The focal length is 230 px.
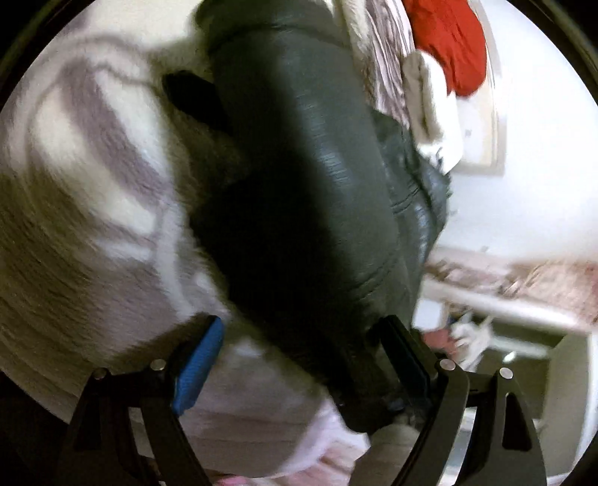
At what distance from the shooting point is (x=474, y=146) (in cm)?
104.7

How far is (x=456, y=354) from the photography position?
49.22 inches

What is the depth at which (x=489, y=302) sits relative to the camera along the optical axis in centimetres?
106.0

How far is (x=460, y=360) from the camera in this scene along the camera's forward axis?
1.245 meters

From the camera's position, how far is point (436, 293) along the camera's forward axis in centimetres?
129.9

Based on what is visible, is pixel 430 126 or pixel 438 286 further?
pixel 438 286

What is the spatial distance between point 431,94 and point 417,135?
103 millimetres

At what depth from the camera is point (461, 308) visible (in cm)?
125.6

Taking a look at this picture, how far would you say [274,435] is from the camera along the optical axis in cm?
13.5

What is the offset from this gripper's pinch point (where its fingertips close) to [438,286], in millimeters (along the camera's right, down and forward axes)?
(890, 172, 1147)

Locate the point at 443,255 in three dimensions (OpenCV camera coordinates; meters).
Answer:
(1.040, 0.010, 1.445)

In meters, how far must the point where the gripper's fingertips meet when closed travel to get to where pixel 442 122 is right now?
0.476

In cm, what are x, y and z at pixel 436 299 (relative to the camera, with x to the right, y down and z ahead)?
(91.0, 30.0, 132.8)

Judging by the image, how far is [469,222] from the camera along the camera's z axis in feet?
4.741

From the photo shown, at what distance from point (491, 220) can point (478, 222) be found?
11.6 centimetres

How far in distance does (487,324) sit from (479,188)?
1.040m

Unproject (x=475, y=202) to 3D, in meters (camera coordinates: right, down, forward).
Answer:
(1.307, -0.385, 1.321)

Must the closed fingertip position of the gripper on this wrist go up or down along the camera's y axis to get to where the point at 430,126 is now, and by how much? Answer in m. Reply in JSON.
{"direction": "up", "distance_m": 0.292}

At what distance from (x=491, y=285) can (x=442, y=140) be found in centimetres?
120.7

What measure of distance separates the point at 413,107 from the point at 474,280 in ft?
4.092

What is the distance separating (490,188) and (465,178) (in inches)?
8.63

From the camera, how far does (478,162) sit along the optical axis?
110.3cm

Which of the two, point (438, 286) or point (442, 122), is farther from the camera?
point (438, 286)
